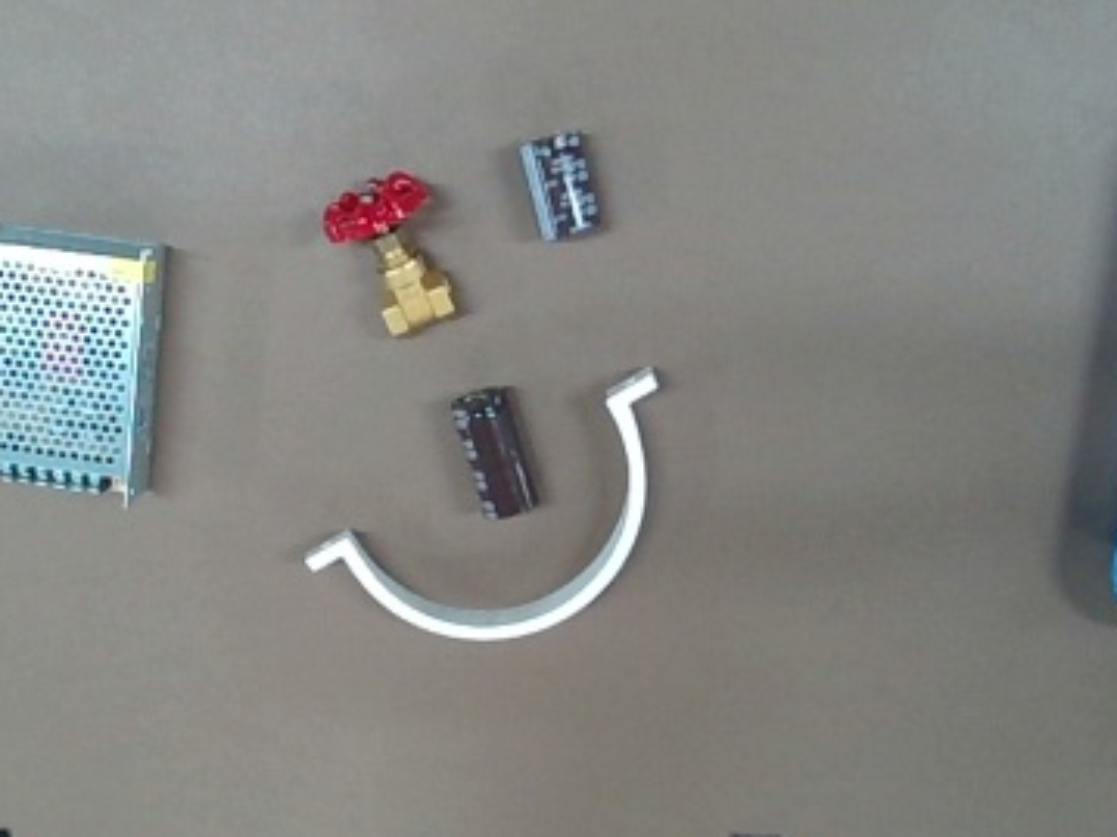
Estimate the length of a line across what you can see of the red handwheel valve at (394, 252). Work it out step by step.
Actual span ≈ 7.2 cm
Edges: (367, 189), (426, 326)
Span in pixels = √((426 - 367)² + (326 - 189)²) = 149 px
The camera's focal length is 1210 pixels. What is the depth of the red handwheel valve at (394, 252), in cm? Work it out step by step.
Distance = focal length × actual span / span in pixels = 1210 × 7.2 / 149 = 58.5 cm
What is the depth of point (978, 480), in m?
0.609
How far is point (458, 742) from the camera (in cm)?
65.8
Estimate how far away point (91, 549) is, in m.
0.648
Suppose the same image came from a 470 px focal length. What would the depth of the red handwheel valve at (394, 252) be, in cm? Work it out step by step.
Distance = focal length × actual span / span in pixels = 470 × 7.2 / 149 = 22.7 cm
